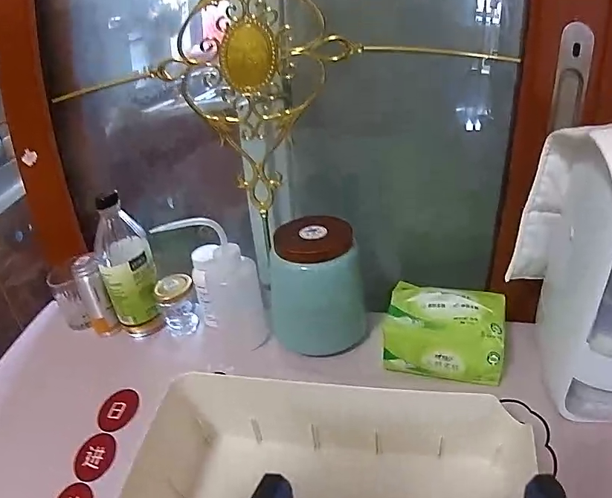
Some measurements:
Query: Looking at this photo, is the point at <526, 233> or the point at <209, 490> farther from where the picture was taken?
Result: The point at <526, 233>.
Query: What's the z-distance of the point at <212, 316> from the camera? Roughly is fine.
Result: About 567 millimetres.
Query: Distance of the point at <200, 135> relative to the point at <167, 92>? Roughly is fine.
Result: About 70 millimetres.
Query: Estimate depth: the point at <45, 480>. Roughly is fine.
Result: About 397 millimetres.
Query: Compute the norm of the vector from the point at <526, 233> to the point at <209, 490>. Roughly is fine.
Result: About 405 millimetres.
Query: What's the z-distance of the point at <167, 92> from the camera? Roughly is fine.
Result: About 519 millimetres.
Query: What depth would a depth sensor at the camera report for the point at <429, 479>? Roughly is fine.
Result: About 350 millimetres.
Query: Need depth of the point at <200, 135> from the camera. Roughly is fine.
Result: About 541 millimetres.
